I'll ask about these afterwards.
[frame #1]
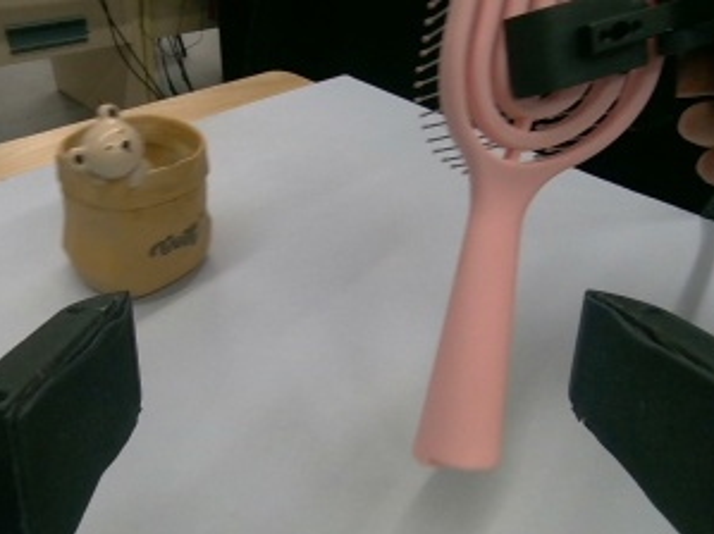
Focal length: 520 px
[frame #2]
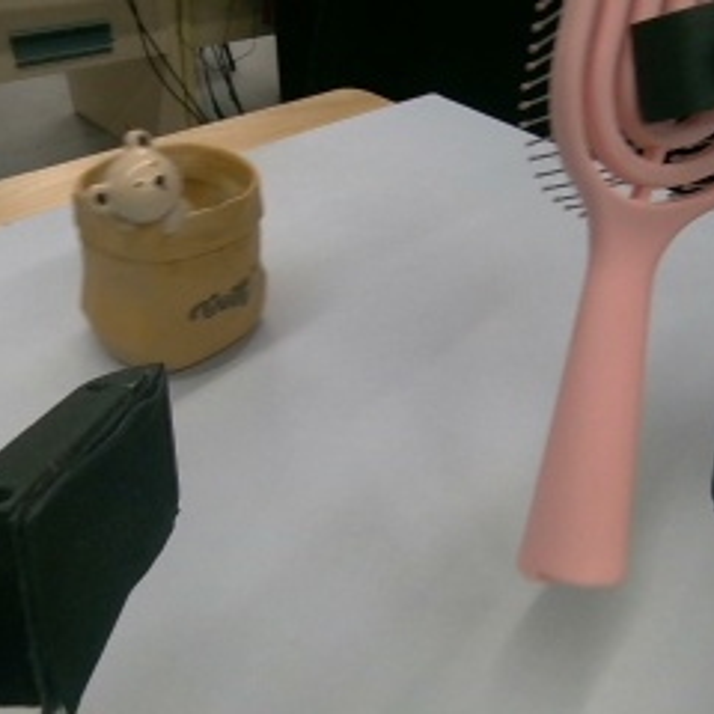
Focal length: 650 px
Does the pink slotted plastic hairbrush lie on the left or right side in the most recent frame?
right
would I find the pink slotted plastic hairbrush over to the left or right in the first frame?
right
